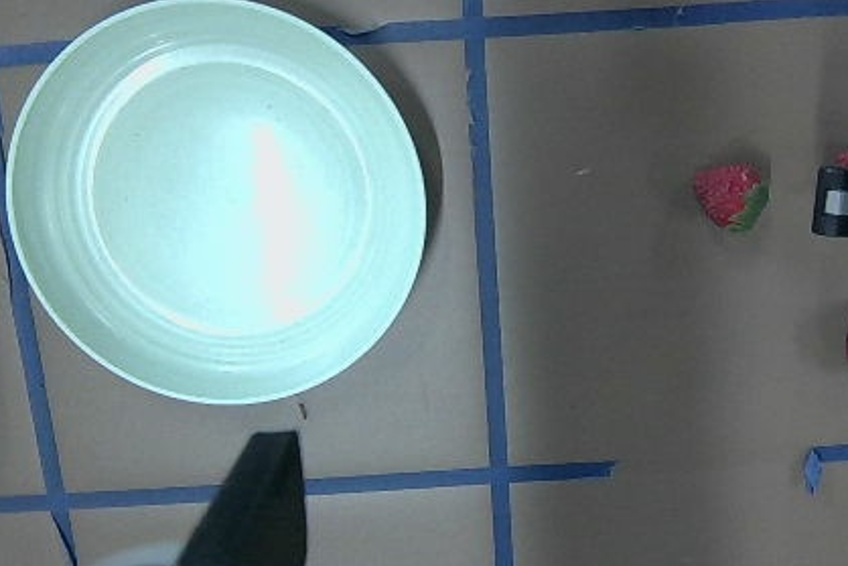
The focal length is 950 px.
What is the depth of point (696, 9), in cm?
45.8
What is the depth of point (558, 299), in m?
0.489
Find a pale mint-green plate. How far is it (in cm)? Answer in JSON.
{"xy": [214, 187], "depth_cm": 46.7}
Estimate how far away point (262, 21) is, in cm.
43.7
